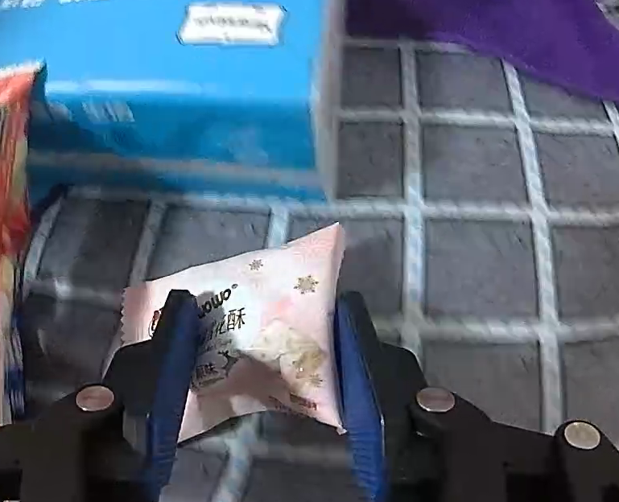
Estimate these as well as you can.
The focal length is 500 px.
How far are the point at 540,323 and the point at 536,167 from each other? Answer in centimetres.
~6 centimeters

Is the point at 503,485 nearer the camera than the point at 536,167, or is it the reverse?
the point at 503,485

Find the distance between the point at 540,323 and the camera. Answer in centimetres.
~14 centimeters

